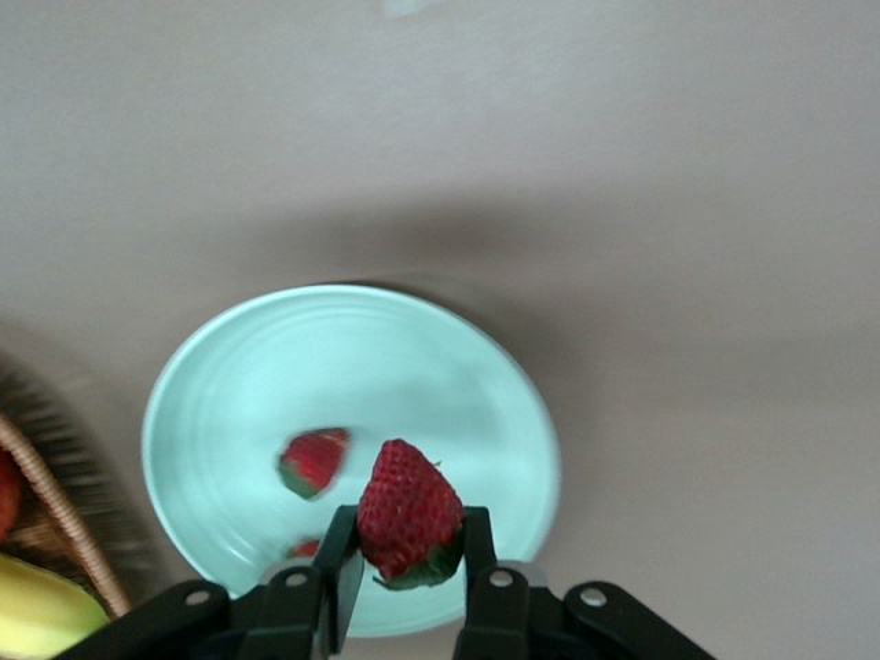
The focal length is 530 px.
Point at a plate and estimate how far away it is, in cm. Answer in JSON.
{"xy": [275, 373], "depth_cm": 25.9}
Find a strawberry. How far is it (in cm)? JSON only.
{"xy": [410, 506], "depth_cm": 14.5}
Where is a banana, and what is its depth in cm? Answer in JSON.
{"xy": [43, 619], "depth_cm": 26.2}
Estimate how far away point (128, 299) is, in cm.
25.3
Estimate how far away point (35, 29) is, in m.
0.215
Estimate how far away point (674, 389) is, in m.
0.265
